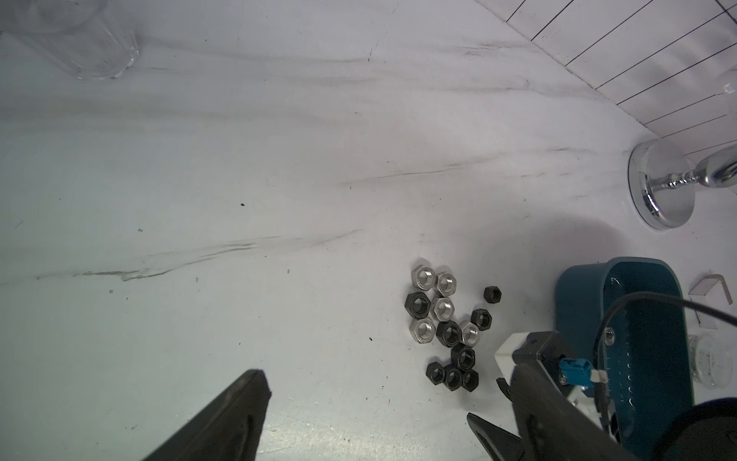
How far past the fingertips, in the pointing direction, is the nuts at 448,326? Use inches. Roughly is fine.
6 inches
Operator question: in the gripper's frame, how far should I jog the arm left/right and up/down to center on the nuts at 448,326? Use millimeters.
right 76 millimeters; down 125 millimeters
